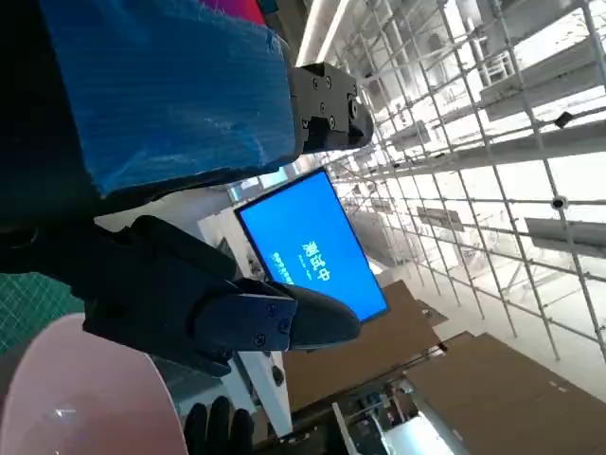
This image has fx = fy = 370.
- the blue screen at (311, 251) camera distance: 136 centimetres.
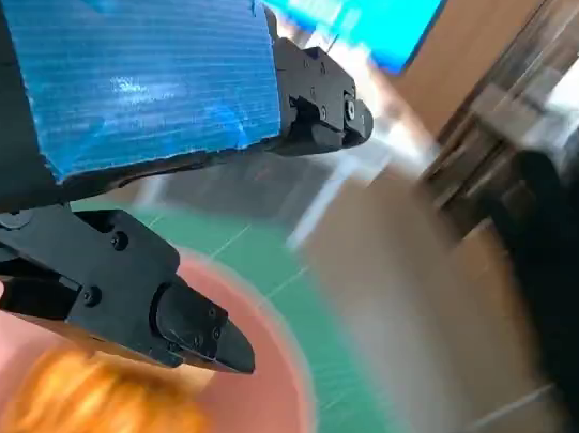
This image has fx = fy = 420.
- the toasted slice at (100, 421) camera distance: 22 centimetres.
